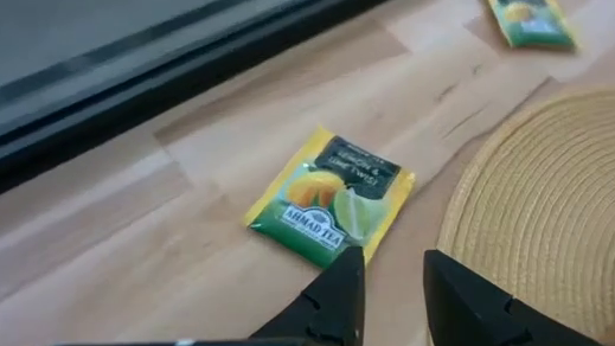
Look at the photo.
the depth at the yellow tea sachet near (327, 207)?
A) 0.20 m
B) 0.04 m
C) 0.12 m
D) 0.07 m

A

How far sideways must you move the gripper to be aligned with the yellow tea sachet near (327, 207)?
A) left by 0.03 m
B) right by 0.03 m

A

